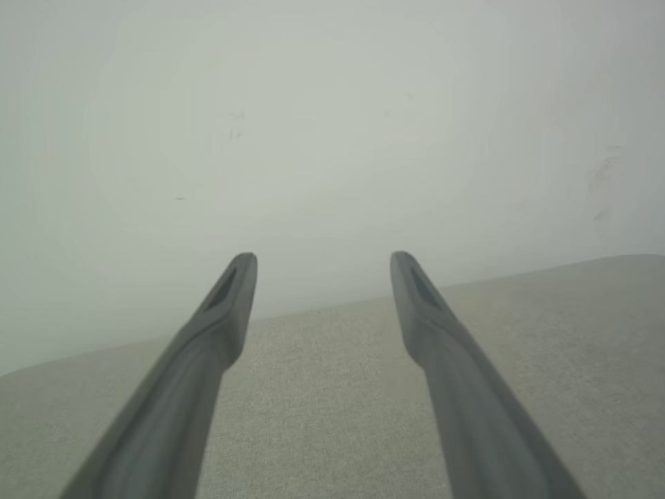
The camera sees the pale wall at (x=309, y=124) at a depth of 0.55 metres.
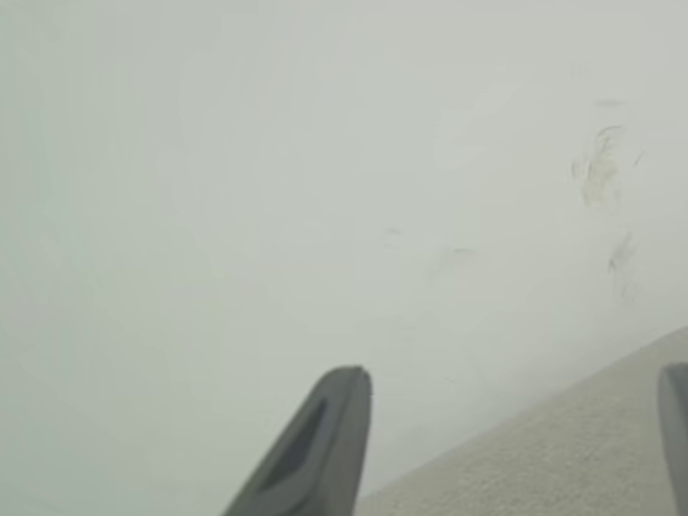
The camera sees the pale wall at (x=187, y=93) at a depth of 0.47 metres.
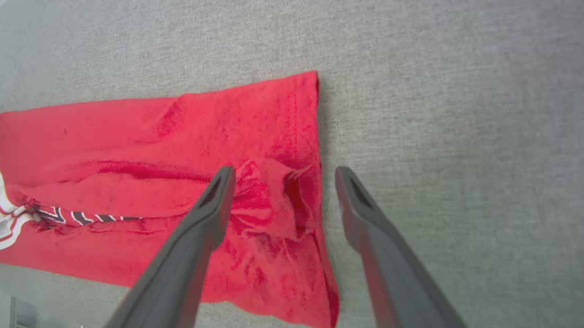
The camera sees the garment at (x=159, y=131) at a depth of 0.18 metres.
